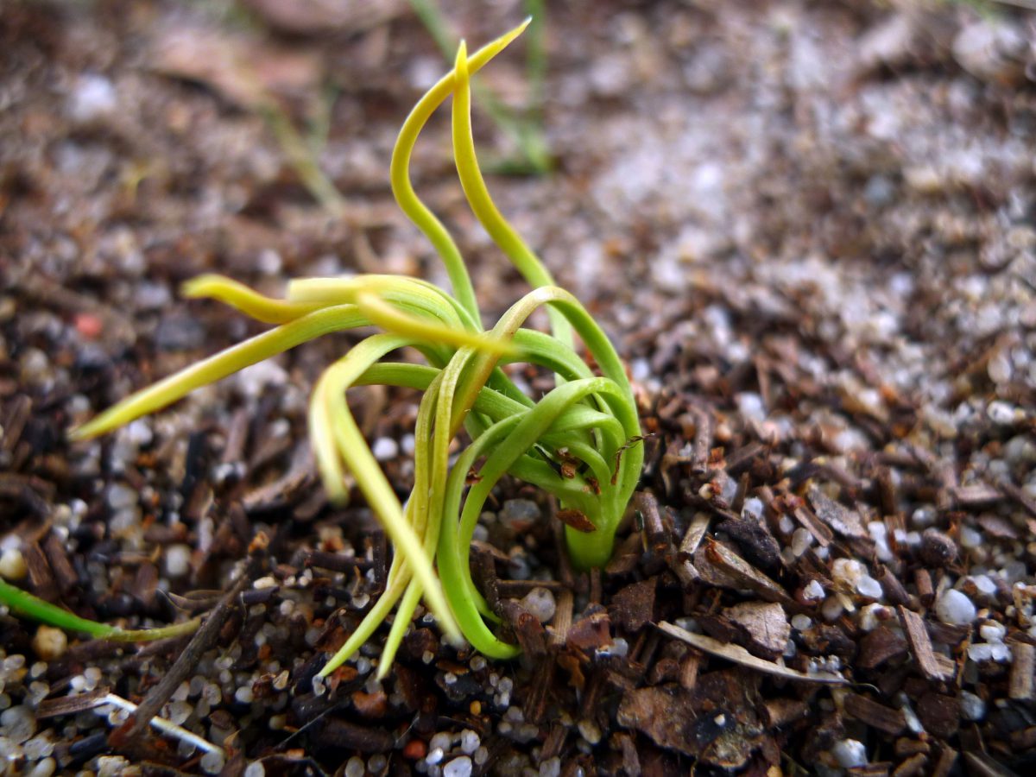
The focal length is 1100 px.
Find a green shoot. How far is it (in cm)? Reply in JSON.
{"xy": [445, 404], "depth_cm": 5.6}
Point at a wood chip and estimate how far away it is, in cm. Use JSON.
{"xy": [745, 656], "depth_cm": 6.5}
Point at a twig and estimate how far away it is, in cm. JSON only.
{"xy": [188, 654], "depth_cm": 6.8}
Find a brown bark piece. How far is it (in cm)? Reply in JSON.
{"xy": [745, 573], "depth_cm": 6.6}
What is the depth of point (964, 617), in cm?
6.7
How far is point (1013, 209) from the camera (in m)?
0.088
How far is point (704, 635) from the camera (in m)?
0.066
